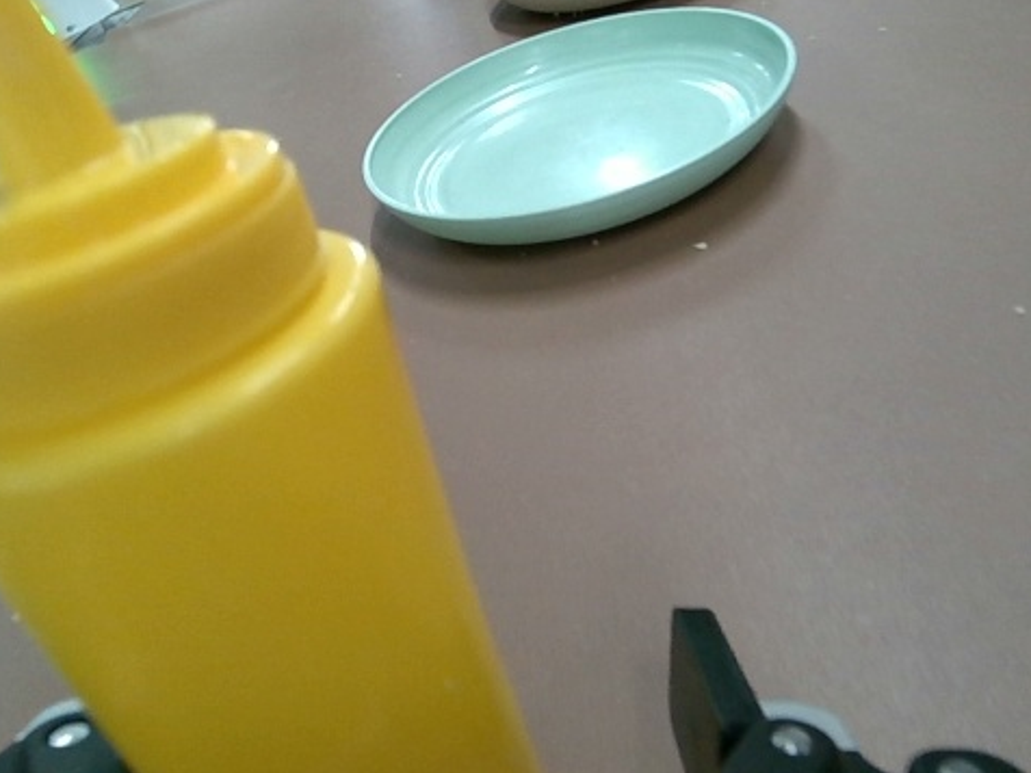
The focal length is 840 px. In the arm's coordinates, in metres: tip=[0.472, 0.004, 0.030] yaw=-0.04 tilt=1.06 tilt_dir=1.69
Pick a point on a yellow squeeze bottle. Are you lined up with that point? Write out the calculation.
Yellow squeeze bottle: at (170, 442)
Where the gripper would land if lowered straight down: (517, 721)
Offset right in the image ≈ 0.009 m (measured in the arm's xy plane; from this camera angle, the point appears left of the landing spot)
Offset up in the image ≈ -0.044 m (measured in the arm's xy plane; from this camera angle, the point appears above the landing spot)
Image right, in the arm's axes = (cos(yaw), sin(yaw)) = (cos(-0.04), sin(-0.04)) = (0.999, -0.040)
Image up, in the arm's axes = (-sin(yaw), cos(yaw)) = (0.040, 0.999)
Move = offset right × image right + offset up × image up = 0.009 × (0.999, -0.040) + (-0.044) × (0.040, 0.999) = (0.007, -0.044) m
New position = tip + move = (0.472, 0.004) + (0.007, -0.044) = (0.479, -0.040) m
Length of the move = √(0.007² + (-0.044)²) = 0.045 m
Lined up (within 0.02 m)? 0.045 ≥ 0.02, so no
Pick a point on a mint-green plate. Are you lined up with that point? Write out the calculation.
Mint-green plate: at (568, 135)
Where the gripper would land if lowered straight down: (517, 721)
Offset right in the image ≈ 0.032 m
Offset up in the image ≈ 0.279 m
Image right, in the arm's axes = (cos(yaw), sin(yaw)) = (cos(-0.04), sin(-0.04)) = (0.999, -0.040)
Image up, in the arm's axes = (-sin(yaw), cos(yaw)) = (0.040, 0.999)
Move = offset right × image right + offset up × image up = 0.032 × (0.999, -0.040) + 0.279 × (0.040, 0.999) = (0.043, 0.277) m
New position = tip + move = (0.472, 0.004) + (0.043, 0.277) = (0.515, 0.281) m
Length of the move = √(0.043² + 0.277²) = 0.280 m
Lined up (within 0.02 m)? 0.280 ≥ 0.02, so no
